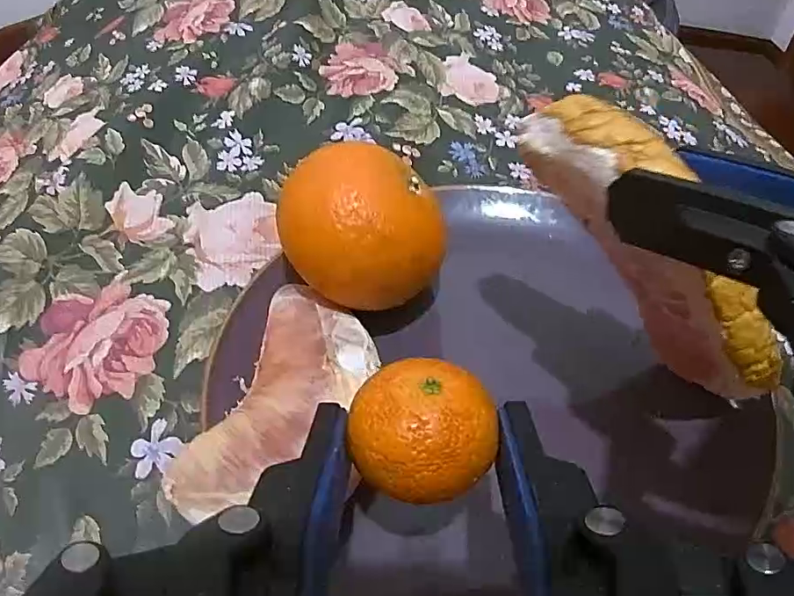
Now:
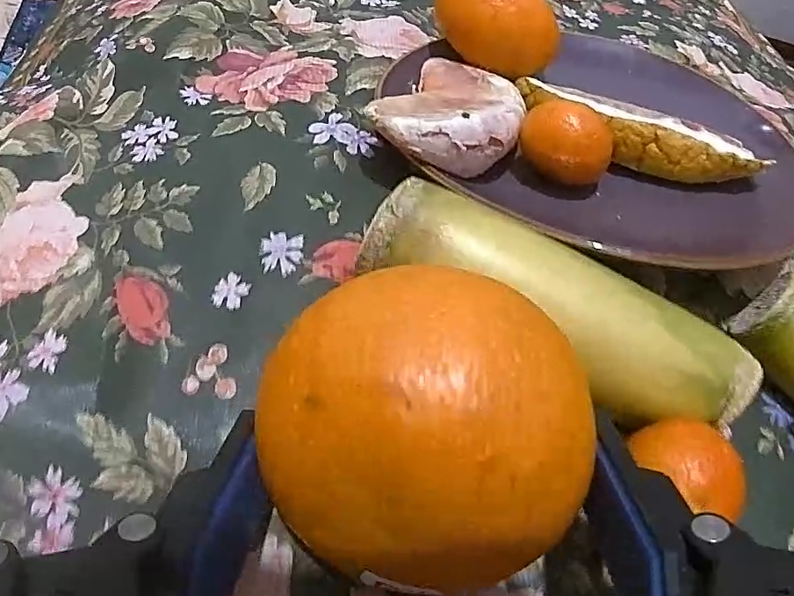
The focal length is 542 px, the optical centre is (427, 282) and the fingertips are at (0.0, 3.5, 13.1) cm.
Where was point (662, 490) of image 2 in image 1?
out of view
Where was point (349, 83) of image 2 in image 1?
[179, 353]
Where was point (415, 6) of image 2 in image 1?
[281, 167]
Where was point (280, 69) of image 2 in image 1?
[110, 322]
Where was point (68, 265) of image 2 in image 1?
out of view
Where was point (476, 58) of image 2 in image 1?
[332, 294]
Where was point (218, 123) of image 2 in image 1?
[41, 441]
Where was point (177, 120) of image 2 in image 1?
[2, 439]
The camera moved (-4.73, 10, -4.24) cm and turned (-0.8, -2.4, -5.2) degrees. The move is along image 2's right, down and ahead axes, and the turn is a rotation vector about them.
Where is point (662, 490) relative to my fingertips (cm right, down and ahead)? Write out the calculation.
Same point in image 1: out of view, so can't triangulate
Depth by eye ≈ 8.2 cm
Right of the camera ≈ 4.1 cm
Down from the camera ≈ 3.6 cm
From the fingertips = (right, down, depth) − fingertips = (4.1, 3.6, 8.2) − (0.0, 3.5, 13.1) = (4.1, 0.1, -4.9) cm
Between the fingers? maybe
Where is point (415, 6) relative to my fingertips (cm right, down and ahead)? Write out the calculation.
Same point in image 1: (281, 167)
Lens distortion: too large to triangulate
Depth by eye ≈ 29.2 cm
Right of the camera ≈ -0.7 cm
Down from the camera ≈ -16.4 cm
From the fingertips = (right, down, depth) − fingertips = (-0.7, -16.4, 29.2) − (0.0, 3.5, 13.1) = (-0.7, -19.9, 16.1) cm
Between the fingers? no
